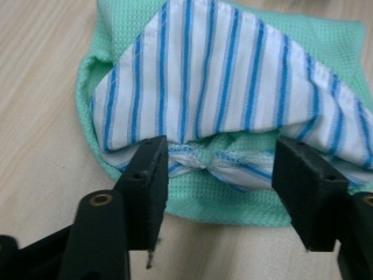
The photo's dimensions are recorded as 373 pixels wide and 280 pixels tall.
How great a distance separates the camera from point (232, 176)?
0.128 meters

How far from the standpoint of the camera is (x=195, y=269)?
0.131 m

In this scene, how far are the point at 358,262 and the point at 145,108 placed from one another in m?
0.108

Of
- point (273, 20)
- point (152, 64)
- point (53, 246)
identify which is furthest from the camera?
point (273, 20)

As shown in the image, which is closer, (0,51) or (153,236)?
(153,236)

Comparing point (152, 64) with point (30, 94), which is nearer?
point (152, 64)

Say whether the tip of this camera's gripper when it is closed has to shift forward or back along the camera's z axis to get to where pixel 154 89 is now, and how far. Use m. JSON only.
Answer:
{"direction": "forward", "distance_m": 0.022}

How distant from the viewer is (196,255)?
0.436 ft

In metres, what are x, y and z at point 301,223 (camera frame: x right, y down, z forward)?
(0.036, 0.026, 0.077)

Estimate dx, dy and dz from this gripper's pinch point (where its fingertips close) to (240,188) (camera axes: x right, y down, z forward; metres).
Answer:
(0.013, 0.018, 0.021)

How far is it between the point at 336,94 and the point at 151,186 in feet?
0.312

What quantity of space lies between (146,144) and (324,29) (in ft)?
0.466

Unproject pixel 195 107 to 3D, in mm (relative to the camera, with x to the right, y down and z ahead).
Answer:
(5, -17, 133)

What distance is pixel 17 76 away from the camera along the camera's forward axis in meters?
0.165

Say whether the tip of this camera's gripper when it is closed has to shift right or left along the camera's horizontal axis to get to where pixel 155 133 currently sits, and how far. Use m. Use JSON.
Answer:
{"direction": "left", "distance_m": 0.030}

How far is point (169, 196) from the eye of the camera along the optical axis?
136mm

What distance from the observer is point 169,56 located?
0.438 feet

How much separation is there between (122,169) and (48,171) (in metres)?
0.052

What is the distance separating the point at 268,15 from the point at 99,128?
123mm

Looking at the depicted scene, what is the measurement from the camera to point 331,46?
0.515 feet

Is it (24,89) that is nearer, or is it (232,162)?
(232,162)

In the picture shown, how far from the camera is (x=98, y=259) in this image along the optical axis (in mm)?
50

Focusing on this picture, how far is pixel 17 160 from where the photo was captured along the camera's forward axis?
14.9 centimetres

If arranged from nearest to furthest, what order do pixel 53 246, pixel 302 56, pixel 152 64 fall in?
pixel 53 246
pixel 302 56
pixel 152 64

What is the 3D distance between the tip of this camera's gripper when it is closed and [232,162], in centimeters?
1.7

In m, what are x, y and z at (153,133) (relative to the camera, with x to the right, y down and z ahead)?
(-0.016, -0.003, 0.122)

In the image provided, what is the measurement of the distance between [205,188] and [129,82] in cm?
6.9
